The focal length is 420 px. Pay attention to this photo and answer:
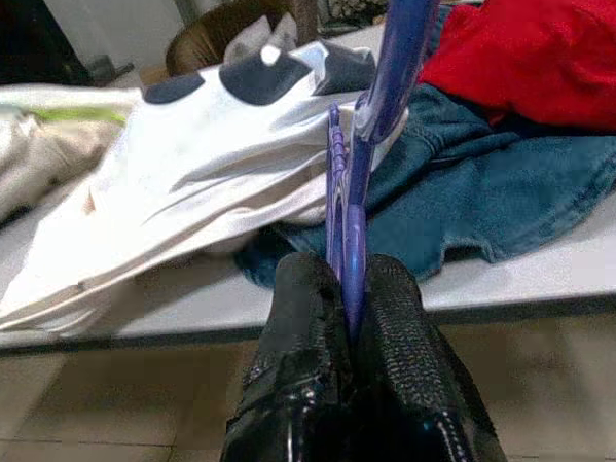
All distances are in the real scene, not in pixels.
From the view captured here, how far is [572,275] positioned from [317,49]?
0.202 meters

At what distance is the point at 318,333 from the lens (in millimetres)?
63

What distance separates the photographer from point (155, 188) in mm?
276

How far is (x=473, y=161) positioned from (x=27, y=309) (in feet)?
1.064

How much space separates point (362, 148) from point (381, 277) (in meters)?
0.025

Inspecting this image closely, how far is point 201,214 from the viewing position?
0.261 m

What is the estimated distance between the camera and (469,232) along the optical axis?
0.242 meters

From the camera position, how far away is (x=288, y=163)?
26.6cm

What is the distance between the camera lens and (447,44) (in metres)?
0.350

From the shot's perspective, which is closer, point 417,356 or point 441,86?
point 417,356

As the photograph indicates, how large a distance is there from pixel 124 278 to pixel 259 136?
0.408ft

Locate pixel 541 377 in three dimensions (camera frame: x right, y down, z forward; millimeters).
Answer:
(508, 318, 883)

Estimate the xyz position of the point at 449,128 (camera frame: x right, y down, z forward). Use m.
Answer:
(0.109, -0.079, 0.314)

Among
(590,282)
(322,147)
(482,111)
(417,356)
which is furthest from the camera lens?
(482,111)

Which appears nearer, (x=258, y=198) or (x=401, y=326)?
(x=401, y=326)

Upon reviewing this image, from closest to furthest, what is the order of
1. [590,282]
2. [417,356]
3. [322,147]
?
1. [417,356]
2. [590,282]
3. [322,147]

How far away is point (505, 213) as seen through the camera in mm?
250

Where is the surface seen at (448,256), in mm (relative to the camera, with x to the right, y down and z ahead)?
(87, 16, 254)

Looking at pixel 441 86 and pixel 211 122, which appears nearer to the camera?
pixel 211 122

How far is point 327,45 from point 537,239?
176 millimetres

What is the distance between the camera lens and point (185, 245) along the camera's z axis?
262 mm

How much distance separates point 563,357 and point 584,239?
2.723 ft

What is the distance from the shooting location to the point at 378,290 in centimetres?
7.5
